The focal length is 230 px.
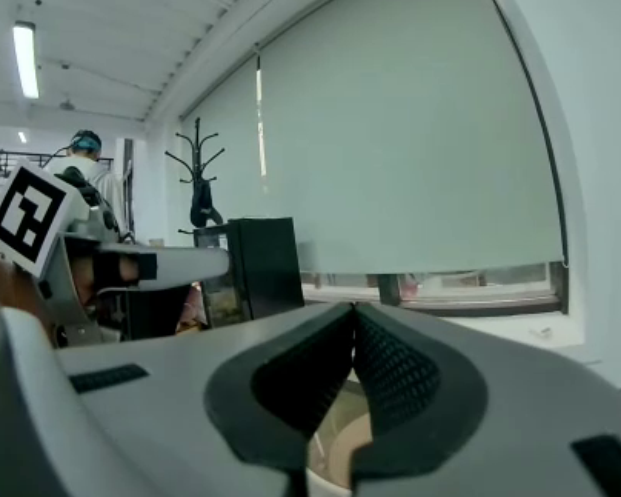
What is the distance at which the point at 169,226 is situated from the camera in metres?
2.781

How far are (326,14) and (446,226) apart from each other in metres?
1.578

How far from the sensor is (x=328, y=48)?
1.131 metres

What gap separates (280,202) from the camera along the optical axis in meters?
1.612

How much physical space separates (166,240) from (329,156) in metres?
2.470

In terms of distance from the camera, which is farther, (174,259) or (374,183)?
(374,183)

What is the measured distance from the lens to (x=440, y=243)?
38.38 inches

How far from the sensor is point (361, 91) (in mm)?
1056

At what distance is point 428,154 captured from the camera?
0.917 metres

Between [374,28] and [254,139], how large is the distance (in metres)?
1.178

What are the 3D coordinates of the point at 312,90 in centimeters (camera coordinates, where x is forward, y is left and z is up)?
(126.6, 2.2, 98.9)

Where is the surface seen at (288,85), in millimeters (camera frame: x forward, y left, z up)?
(1391, 202, 1114)

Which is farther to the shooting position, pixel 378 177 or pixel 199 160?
pixel 199 160

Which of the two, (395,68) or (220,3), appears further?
(220,3)

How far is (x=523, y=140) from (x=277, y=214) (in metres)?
1.508

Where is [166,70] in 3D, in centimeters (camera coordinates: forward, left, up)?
(206.9, 177.9, 189.4)

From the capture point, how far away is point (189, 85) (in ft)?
6.834

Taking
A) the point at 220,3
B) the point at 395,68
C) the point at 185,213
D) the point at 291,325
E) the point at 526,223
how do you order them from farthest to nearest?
the point at 185,213 → the point at 220,3 → the point at 395,68 → the point at 526,223 → the point at 291,325

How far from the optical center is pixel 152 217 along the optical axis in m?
3.036

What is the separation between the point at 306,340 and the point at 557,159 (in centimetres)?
110.7

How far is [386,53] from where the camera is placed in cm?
91.0

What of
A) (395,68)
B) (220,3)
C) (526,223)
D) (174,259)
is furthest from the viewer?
(220,3)

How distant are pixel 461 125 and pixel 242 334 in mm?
1122
